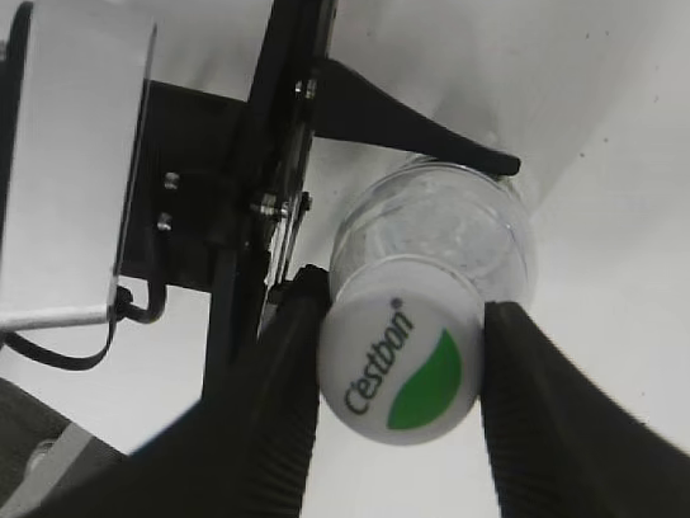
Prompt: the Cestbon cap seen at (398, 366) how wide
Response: 0.029 m.

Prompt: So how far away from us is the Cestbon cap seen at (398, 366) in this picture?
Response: 0.110 m.

